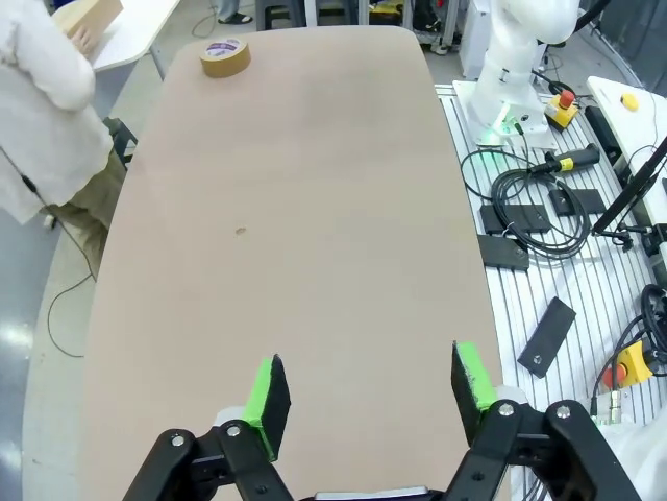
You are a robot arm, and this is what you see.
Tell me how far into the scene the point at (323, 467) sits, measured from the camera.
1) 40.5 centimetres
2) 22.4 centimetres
1)
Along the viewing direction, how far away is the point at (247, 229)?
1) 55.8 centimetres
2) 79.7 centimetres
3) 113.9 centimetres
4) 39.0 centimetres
1)
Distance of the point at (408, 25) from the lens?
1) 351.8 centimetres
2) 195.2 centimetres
2)
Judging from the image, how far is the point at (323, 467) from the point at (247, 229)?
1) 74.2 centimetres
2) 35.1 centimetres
2)
